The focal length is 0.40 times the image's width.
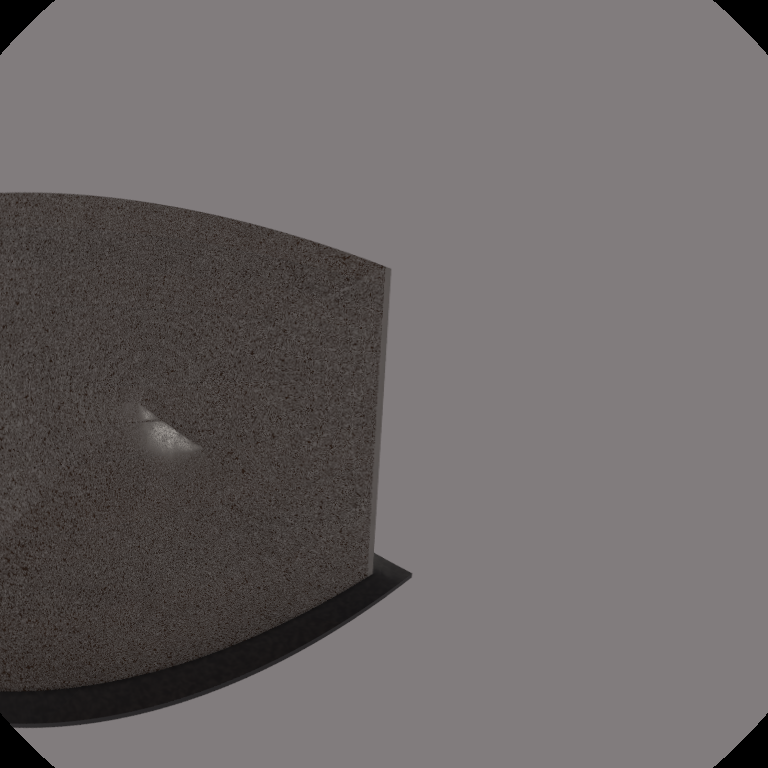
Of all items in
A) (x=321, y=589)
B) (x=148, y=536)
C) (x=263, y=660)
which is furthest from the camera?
(x=321, y=589)

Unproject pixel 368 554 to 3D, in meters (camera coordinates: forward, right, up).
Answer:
(2.147, -0.122, -1.345)

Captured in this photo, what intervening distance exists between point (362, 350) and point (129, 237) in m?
1.428

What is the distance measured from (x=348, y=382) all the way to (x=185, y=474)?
1.053 meters

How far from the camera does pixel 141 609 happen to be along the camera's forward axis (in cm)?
85.9

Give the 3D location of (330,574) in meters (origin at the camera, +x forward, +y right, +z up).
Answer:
(1.849, -0.379, -1.351)

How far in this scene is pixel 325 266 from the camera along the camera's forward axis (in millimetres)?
1579

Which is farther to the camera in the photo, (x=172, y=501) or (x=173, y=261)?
(x=172, y=501)

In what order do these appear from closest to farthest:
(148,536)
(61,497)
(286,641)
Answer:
(61,497)
(148,536)
(286,641)

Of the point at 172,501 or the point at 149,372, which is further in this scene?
the point at 172,501

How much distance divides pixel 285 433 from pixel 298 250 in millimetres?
954

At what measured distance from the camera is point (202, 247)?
3.472 ft

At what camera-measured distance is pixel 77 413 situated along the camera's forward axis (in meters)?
0.732

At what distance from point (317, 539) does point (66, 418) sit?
1557 millimetres

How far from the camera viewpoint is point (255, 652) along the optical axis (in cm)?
123.3

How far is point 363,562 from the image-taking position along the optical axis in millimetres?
2112

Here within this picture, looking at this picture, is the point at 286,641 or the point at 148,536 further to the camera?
the point at 286,641

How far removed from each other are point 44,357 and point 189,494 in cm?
86.7

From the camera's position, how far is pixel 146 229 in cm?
85.0

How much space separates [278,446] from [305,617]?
51.51 inches

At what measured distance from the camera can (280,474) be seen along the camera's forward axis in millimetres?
1506

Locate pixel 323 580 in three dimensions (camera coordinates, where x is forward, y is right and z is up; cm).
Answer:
(180.1, -42.4, -137.6)

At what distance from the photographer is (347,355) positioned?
1.785 meters
